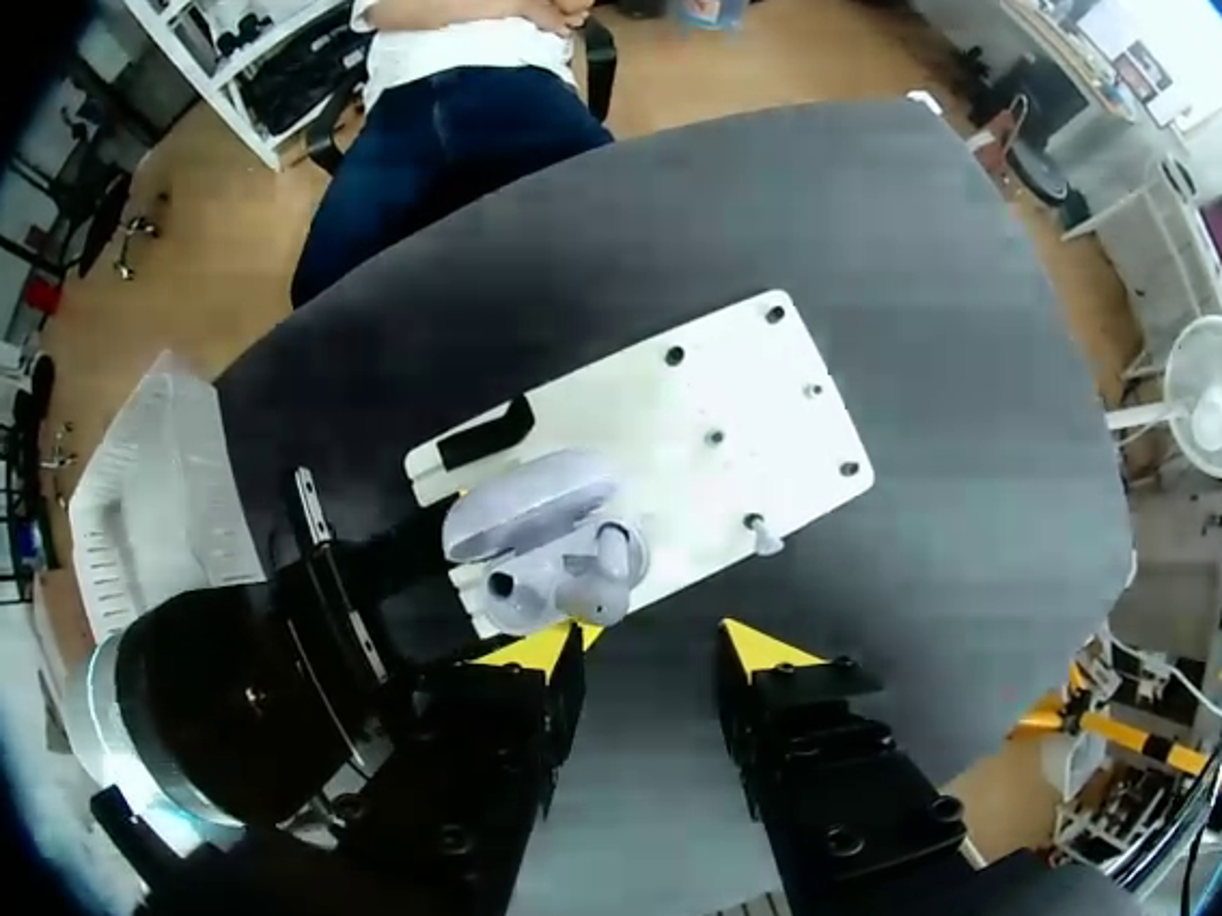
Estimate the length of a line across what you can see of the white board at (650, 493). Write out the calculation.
Real size ≈ 15.8 cm
Edge pixels: (591, 365), (691, 583)
Apparent size = √((691 − 591)² + (583 − 365)²) = 240 px
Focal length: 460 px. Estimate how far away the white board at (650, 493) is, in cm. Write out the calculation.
Depth = focal length × real size ÷ apparent size = 460 × 15.8 ÷ 240 = 30.3 cm
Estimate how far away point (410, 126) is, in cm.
49.8
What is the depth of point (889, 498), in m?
0.317
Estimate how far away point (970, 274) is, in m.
0.343
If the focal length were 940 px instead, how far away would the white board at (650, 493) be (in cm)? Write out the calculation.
Depth = focal length × real size ÷ apparent size = 940 × 15.8 ÷ 240 = 61.9 cm
